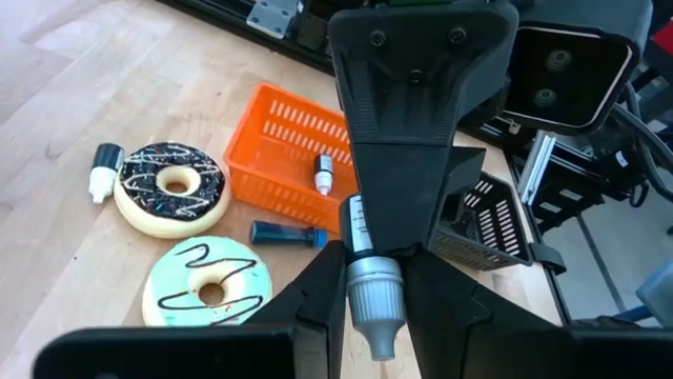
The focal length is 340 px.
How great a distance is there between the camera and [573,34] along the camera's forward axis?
0.12 meters

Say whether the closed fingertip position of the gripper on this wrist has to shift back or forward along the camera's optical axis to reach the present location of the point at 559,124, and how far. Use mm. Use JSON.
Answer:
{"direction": "forward", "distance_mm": 40}

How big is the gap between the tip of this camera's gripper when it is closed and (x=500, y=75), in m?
0.07

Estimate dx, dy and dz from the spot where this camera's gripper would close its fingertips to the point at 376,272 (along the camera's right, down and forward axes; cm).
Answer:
(0.0, 0.3, -1.5)

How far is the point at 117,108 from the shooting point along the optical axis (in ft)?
1.01

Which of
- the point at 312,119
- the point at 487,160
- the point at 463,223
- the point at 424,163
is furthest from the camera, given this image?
the point at 487,160

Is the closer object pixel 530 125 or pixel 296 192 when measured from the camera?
pixel 530 125

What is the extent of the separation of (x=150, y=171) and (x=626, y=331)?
27.9cm

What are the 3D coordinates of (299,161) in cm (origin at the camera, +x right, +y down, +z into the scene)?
(-4.2, -3.3, 35.8)

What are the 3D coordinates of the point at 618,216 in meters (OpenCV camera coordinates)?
(1.794, 0.151, 2.162)

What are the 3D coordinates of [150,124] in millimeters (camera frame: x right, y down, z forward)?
(-174, -63, 312)

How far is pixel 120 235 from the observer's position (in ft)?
0.81

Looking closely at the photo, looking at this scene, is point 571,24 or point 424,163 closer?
point 424,163

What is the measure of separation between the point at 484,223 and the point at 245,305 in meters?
0.30

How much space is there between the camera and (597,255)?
5.887 ft

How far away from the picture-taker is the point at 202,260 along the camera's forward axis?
0.23 meters

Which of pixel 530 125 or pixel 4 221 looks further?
pixel 4 221

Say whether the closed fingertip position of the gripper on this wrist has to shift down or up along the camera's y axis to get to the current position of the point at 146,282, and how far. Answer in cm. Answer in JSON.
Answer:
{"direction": "down", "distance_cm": 3.9}

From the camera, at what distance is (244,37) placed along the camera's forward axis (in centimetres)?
44.9

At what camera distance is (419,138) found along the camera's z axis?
0.10 metres

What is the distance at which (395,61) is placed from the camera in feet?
0.36

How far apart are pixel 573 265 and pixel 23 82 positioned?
2.02 m

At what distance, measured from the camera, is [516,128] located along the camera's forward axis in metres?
0.55

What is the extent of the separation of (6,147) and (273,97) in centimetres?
20.8

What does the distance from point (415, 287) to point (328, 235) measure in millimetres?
234

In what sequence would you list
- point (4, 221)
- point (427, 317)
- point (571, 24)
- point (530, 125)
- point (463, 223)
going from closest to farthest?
point (427, 317) < point (571, 24) < point (530, 125) < point (4, 221) < point (463, 223)

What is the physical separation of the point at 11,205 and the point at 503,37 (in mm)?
306
